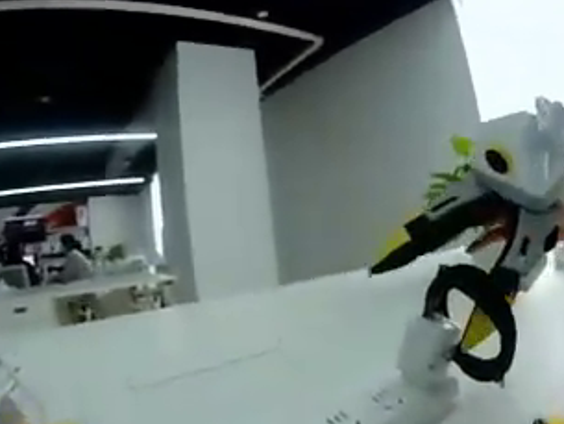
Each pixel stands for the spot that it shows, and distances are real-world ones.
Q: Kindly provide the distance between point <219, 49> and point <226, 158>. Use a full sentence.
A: As the crow flies, point <219, 49> to point <226, 158> is 1.03 m.
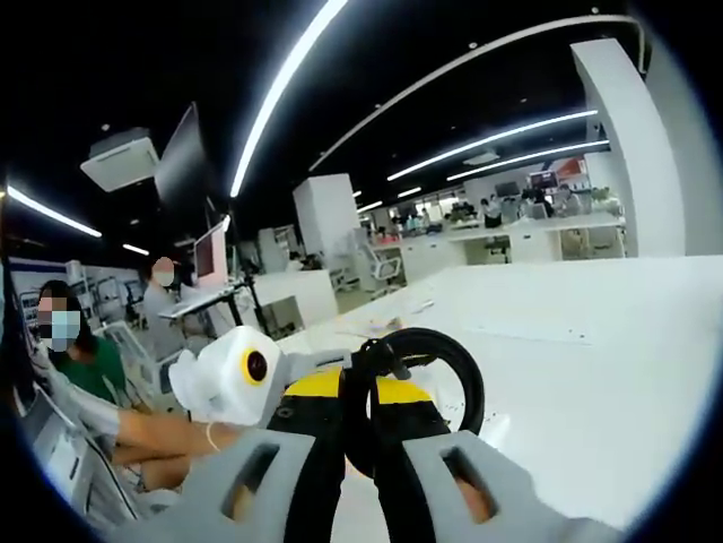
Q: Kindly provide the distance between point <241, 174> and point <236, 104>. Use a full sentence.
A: As the crow flies, point <241, 174> to point <236, 104> is 1.74 m.
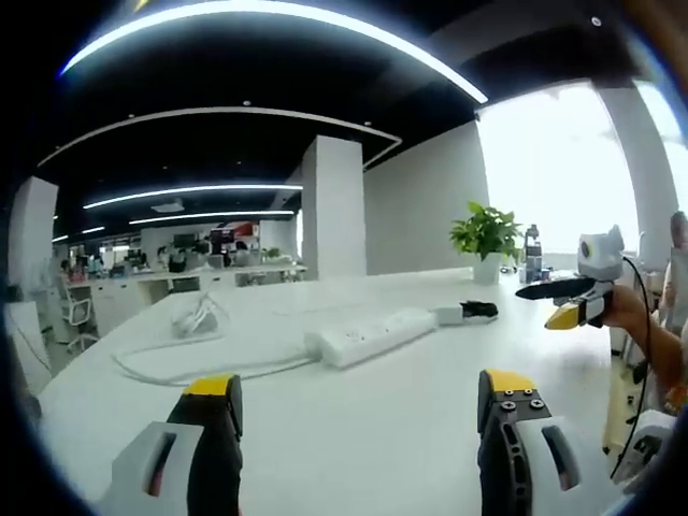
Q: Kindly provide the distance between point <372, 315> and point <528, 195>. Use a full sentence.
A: As the crow flies, point <372, 315> to point <528, 195> is 2.29 m.
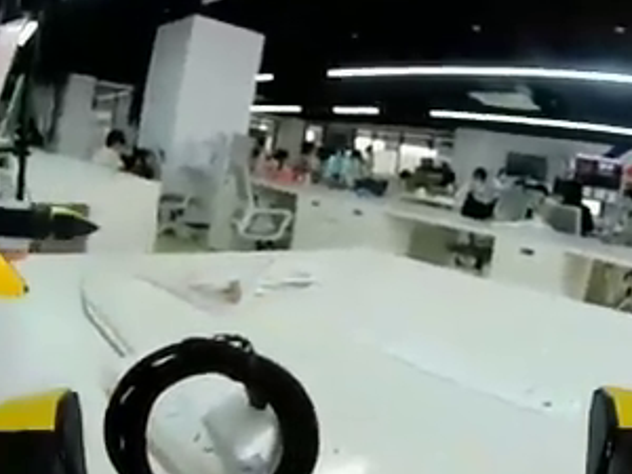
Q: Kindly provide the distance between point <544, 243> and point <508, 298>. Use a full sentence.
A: As the crow flies, point <544, 243> to point <508, 298> is 1.56 m.
